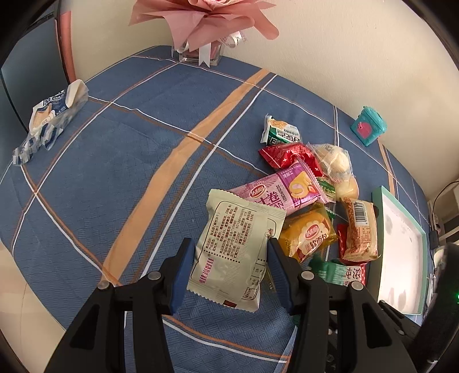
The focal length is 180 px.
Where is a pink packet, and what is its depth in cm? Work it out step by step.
Pixel: (292, 188)
Opposite edges: (268, 175), (287, 215)
Size in pixels = sqrt((287 - 268)**2 + (215 - 175)**2) = 44 px
True size ~ 4.7 cm
Depth = focal length * true size / size in pixels = 180 * 4.7 / 44 = 19.2 cm
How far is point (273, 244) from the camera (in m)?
0.105
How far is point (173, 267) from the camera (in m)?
0.081
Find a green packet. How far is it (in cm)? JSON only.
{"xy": [278, 131], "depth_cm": 24.3}
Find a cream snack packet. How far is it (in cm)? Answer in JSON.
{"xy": [228, 270], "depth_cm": 10.8}
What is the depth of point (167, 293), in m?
0.066
